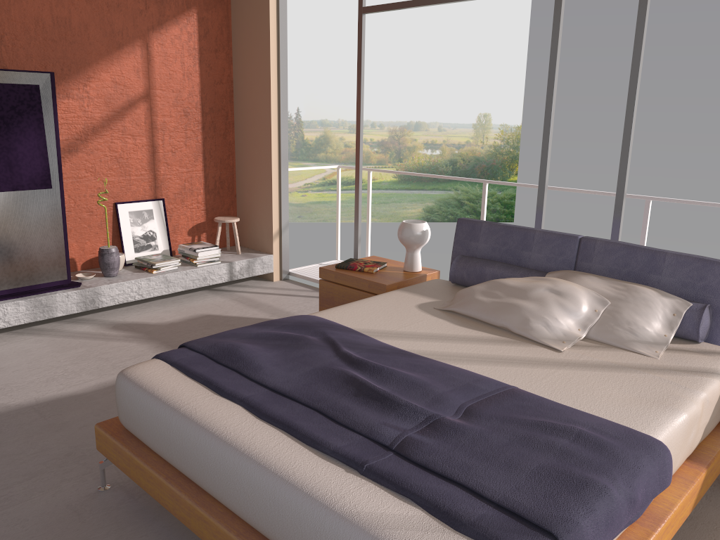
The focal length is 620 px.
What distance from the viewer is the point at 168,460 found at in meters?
2.32

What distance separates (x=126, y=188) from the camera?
214 inches

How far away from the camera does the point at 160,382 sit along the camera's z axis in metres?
2.44

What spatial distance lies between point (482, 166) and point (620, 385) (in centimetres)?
2154

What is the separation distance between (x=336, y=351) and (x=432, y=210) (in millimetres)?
21143

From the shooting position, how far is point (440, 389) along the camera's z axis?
2342 millimetres

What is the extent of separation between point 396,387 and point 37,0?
4235 mm

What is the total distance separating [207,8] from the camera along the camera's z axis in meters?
5.68

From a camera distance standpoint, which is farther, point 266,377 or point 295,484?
point 266,377

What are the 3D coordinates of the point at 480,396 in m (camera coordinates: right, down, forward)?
(0.45, 0.47, 2.31)

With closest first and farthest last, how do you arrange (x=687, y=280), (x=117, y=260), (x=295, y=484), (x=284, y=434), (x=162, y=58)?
(x=295, y=484) < (x=284, y=434) < (x=687, y=280) < (x=117, y=260) < (x=162, y=58)

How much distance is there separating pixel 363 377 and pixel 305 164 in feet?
67.7

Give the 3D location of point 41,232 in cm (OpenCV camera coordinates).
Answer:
(-233, -27, 455)

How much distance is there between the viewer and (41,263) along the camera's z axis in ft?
15.0

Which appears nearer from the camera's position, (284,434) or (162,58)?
(284,434)

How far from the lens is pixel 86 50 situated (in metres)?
4.99

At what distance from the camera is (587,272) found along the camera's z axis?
3.48 meters

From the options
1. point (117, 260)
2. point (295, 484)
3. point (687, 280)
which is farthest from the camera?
point (117, 260)

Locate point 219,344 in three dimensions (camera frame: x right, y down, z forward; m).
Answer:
(-0.62, 0.33, 2.73)

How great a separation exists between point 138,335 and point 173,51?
2597 millimetres

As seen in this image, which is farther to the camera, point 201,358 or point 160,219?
point 160,219

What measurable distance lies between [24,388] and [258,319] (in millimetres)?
1769

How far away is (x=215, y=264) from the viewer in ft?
18.4
